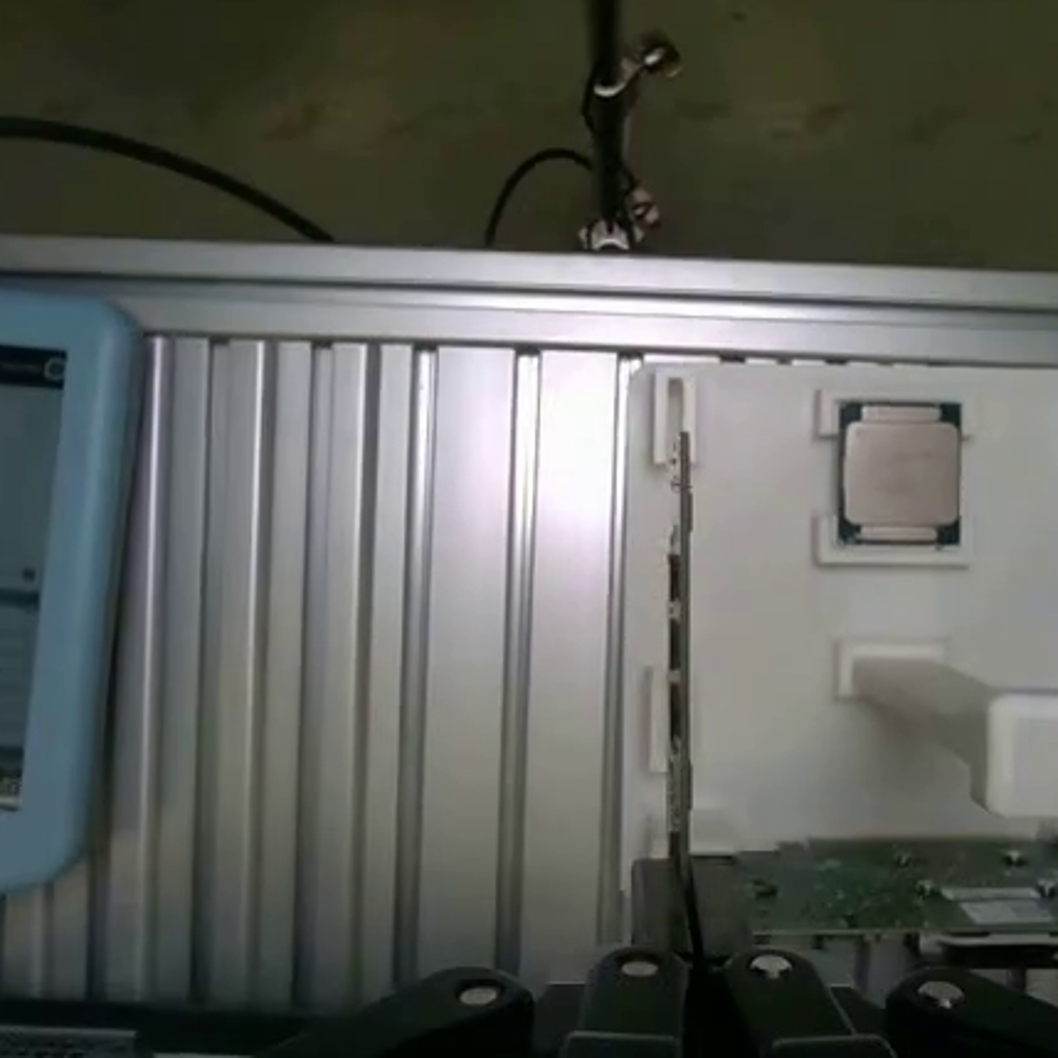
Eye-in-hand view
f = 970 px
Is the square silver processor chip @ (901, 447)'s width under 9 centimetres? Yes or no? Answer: Yes.
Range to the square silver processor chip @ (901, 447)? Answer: ~35.1 centimetres.
